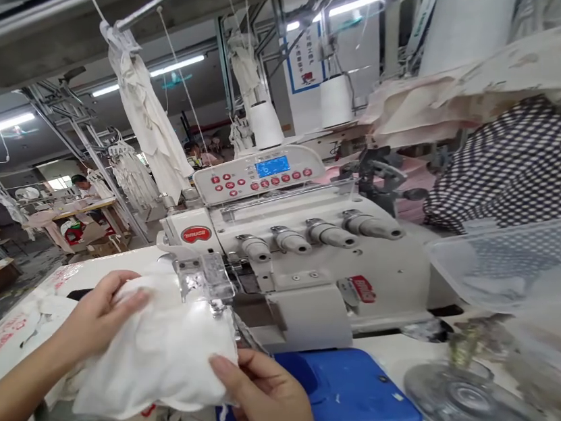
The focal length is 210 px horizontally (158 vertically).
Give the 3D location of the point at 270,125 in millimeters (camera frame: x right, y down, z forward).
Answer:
(-23, -220, 465)

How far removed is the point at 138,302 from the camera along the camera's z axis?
171mm

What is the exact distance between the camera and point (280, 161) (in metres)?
0.305

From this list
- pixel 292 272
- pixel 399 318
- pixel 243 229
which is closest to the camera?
pixel 243 229

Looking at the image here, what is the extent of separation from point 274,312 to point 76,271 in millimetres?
624

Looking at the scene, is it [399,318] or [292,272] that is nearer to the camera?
[292,272]

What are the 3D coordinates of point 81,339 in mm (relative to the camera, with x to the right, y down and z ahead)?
(-166, 159, 128)

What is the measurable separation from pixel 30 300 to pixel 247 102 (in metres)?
2.061

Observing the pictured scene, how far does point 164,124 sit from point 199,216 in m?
0.912

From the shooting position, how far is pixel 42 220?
1.465m

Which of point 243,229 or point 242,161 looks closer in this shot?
point 243,229

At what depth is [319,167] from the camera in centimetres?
32.3

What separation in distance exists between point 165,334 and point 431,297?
30.5 centimetres

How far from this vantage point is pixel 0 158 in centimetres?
139.1

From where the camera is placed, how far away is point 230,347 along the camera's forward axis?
18.8 centimetres

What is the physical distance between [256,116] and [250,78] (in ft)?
5.429

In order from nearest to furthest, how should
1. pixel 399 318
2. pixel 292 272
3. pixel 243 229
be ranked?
pixel 243 229 → pixel 292 272 → pixel 399 318

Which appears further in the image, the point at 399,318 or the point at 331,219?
the point at 399,318

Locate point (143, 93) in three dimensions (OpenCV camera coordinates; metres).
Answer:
(-0.525, -0.659, 0.767)

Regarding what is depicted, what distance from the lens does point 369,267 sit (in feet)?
0.942

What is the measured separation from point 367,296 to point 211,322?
18.1 centimetres

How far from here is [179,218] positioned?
0.208m

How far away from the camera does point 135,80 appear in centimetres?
73.4
